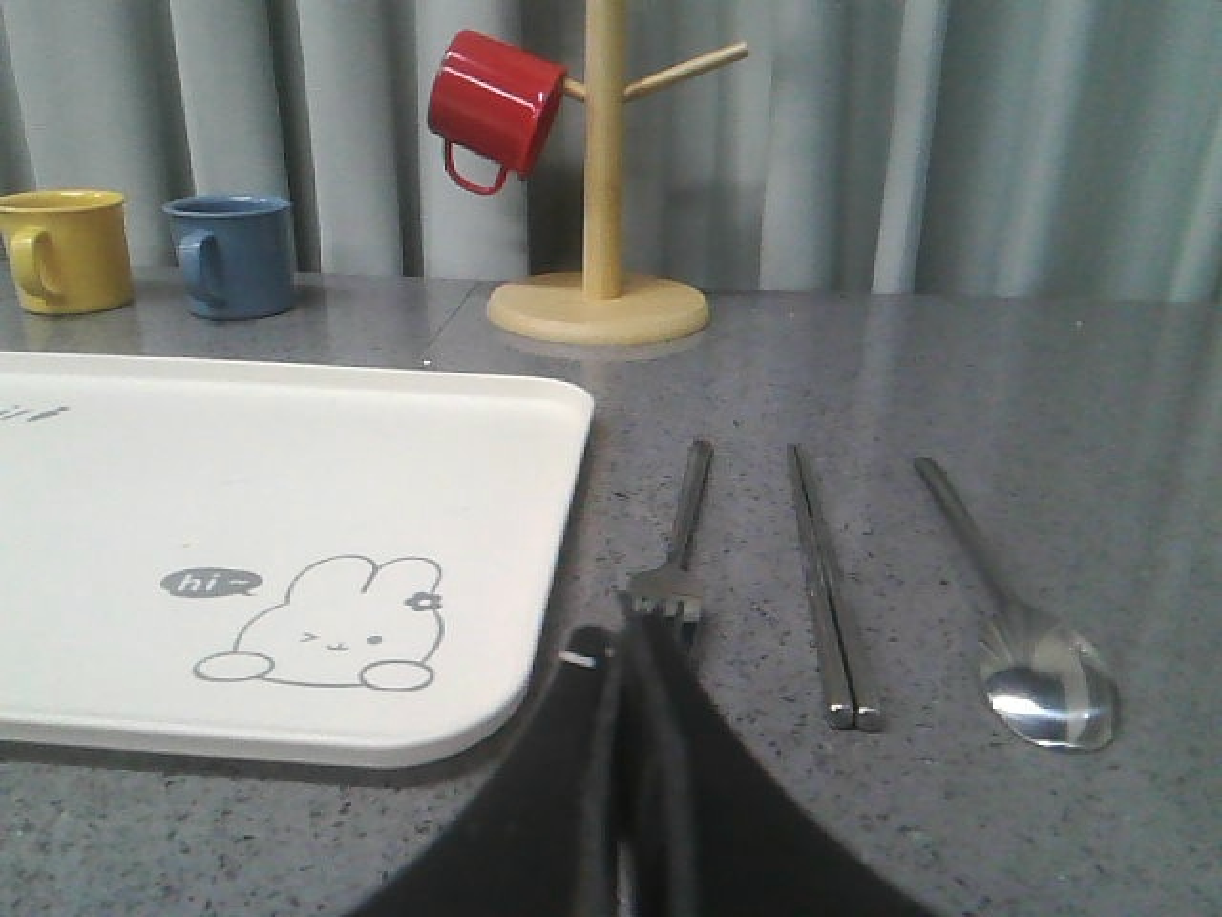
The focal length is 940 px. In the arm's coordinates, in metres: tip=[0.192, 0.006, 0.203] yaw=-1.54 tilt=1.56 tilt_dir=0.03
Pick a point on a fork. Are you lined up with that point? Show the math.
Fork: pixel (676, 537)
Where the gripper would land if it went straight down: below the picture
Offset right in the picture ≈ 0.021 m
Offset up in the picture ≈ 0.205 m
Picture right, in the arm's axes = (cos(yaw), sin(yaw)) = (cos(-1.54), sin(-1.54)) = (0.031, -1.000)
Picture up, in the arm's axes = (-sin(yaw), cos(yaw)) = (1.000, 0.031)
Move = offset right × picture right + offset up × picture up = 0.021 × (0.031, -1.000) + 0.205 × (1.000, 0.031) = (0.206, -0.015) m
New position = tip + move = (0.192, 0.006) + (0.206, -0.015) = (0.398, -0.009) m
Length of the move = √(0.206² + (-0.015)²) = 0.207 m
Lined up (within 0.02 m)? 0.207 ≥ 0.02, so no
